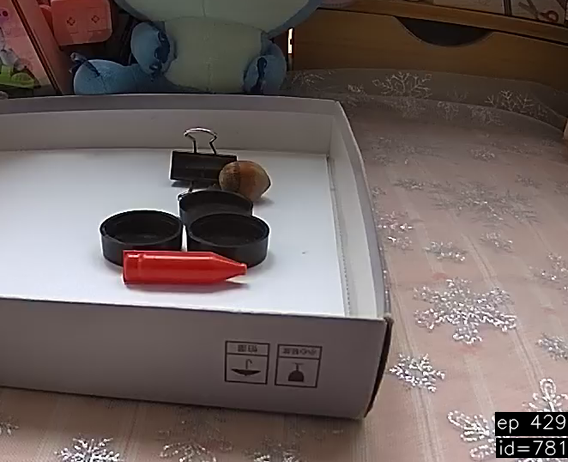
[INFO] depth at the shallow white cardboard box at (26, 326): 16.7 centimetres
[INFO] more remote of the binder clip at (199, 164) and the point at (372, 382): The binder clip at (199, 164)
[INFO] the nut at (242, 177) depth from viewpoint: 30.4 centimetres
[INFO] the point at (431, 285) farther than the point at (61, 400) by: 7.8 centimetres
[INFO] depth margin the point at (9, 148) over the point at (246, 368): 19.9 centimetres
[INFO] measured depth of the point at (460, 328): 23.0 centimetres
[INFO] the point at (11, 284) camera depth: 23.3 centimetres
